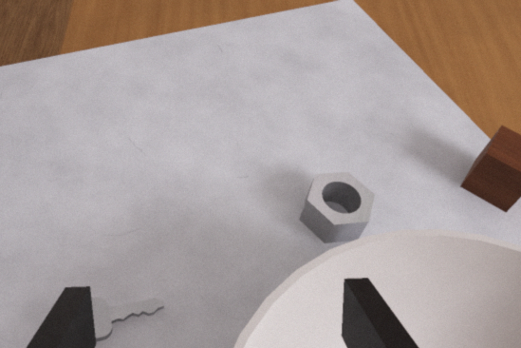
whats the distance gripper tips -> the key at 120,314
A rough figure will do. 4in
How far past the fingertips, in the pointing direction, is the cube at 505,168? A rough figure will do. 6in
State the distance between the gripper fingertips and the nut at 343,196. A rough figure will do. 7in
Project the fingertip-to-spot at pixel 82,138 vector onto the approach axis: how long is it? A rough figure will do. 7in
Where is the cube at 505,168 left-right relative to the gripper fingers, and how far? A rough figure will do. 6in right
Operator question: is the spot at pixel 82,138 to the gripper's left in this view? Yep
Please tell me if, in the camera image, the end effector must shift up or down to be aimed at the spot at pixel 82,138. Up
